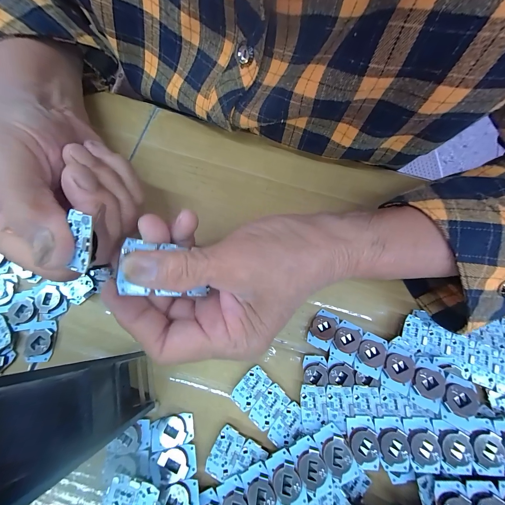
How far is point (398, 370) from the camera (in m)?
0.158
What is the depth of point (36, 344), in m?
0.168
